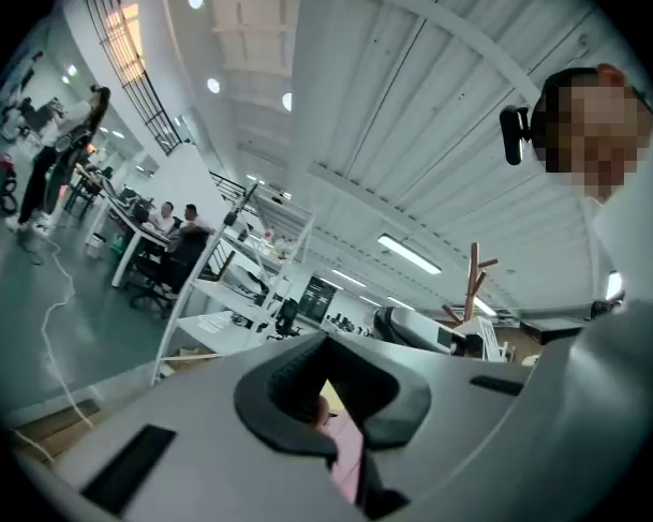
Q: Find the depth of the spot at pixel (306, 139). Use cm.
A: approx. 137cm
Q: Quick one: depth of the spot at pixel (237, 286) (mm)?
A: approx. 1461mm
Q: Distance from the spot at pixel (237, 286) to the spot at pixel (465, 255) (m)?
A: approx. 3.21m
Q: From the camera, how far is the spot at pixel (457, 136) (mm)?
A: approx. 890mm
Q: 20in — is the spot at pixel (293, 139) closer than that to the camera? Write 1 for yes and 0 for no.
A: 0
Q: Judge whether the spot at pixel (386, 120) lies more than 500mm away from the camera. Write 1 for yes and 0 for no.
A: 1
